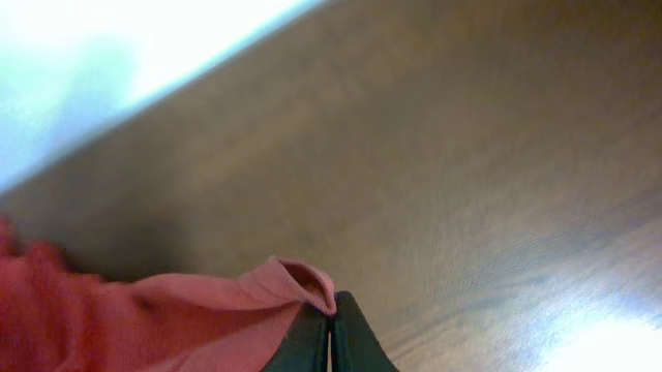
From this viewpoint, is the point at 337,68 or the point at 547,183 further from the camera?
the point at 337,68

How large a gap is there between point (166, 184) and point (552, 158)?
1.496 feet

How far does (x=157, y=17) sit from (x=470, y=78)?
1.162ft

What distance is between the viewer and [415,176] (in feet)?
1.248

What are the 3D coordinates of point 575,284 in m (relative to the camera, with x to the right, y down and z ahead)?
(0.250, 0.101, 0.335)

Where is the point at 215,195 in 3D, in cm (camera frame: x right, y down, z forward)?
(-13.8, 1.3, 41.2)

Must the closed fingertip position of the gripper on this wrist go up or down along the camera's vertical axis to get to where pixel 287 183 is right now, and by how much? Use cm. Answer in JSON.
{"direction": "up", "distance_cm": 3.7}

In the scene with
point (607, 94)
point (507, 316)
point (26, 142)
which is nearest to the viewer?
point (507, 316)

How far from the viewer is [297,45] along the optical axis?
436 mm

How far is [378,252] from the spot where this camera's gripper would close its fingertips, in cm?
28.3

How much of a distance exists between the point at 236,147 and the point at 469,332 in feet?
1.102

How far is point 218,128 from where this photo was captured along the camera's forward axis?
43.0cm

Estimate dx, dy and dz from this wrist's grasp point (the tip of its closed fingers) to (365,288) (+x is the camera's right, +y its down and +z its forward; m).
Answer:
(0.041, 0.078, 0.269)

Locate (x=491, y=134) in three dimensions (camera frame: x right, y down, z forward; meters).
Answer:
(0.185, -0.057, 0.377)

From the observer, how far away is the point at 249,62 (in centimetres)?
44.2

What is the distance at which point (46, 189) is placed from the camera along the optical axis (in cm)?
45.2

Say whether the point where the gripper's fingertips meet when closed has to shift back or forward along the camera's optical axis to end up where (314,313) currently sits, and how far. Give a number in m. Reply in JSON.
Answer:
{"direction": "back", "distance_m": 0.018}

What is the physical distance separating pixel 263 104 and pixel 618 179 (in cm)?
40.6

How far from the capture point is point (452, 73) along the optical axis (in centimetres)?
39.7

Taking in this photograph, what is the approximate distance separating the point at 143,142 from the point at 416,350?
0.418 metres

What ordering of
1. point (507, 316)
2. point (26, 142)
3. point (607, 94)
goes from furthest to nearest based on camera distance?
point (26, 142) → point (607, 94) → point (507, 316)

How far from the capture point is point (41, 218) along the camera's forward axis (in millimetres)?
443

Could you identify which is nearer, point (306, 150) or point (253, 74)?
point (306, 150)

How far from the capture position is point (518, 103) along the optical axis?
37.9cm

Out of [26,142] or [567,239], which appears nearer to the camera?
[567,239]

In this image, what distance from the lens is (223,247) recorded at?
1.304 ft

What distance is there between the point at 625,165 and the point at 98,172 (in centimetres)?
62.6
